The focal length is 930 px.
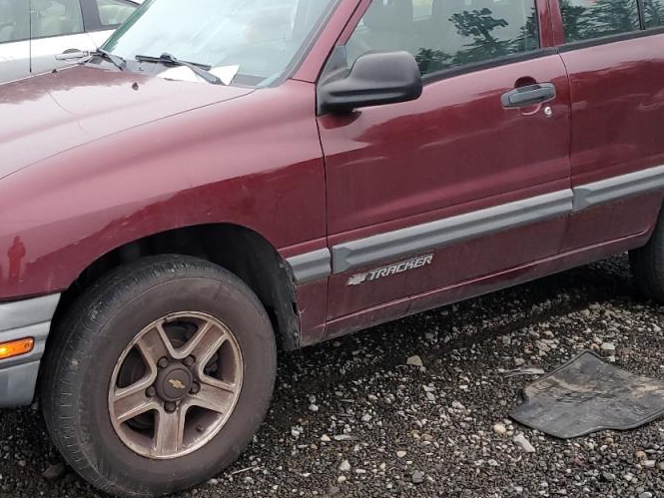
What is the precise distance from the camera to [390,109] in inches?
133

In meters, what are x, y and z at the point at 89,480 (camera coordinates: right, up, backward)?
(-0.79, -0.76, -3.03)

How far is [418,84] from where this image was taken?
318 centimetres

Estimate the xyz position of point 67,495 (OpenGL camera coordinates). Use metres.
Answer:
(-0.91, -0.85, -3.19)

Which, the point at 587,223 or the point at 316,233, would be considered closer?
the point at 316,233

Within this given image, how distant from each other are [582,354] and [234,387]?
5.93 feet

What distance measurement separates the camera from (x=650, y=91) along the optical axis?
164 inches

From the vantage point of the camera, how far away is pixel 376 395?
12.8 feet

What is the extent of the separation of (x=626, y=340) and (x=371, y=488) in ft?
5.65

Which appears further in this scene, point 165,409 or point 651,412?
point 651,412

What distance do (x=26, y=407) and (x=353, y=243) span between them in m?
1.56

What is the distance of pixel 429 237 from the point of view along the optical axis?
358 cm

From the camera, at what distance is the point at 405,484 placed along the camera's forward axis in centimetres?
331

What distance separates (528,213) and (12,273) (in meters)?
2.11

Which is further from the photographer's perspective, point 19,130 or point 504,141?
point 504,141

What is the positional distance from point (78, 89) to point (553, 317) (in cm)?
254

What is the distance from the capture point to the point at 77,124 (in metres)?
3.07

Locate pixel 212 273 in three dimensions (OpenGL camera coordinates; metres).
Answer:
(-0.40, -0.08, -3.07)

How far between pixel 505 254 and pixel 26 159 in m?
1.98

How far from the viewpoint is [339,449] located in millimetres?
3513

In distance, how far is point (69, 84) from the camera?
3605 mm
